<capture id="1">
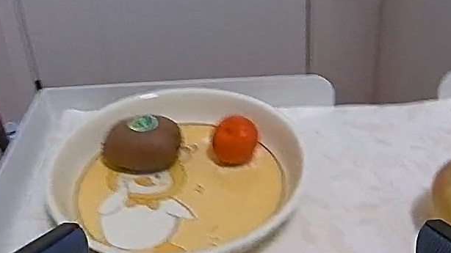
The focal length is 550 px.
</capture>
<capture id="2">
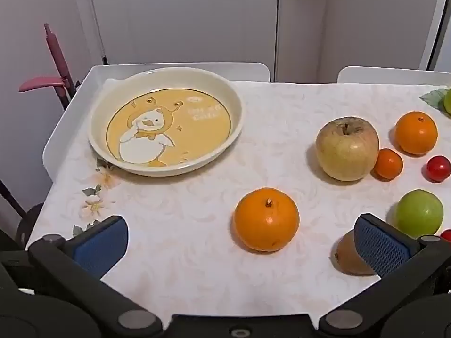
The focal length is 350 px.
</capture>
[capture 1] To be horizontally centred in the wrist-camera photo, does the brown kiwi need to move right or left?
right
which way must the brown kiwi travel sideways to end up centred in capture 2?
left
